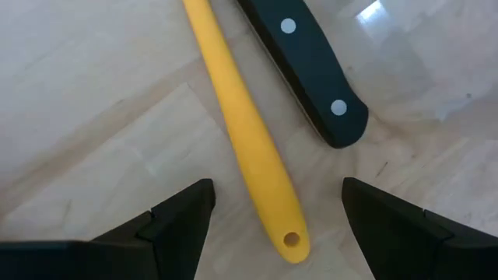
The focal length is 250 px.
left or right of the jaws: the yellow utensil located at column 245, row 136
left
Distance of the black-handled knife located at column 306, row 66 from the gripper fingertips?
51mm
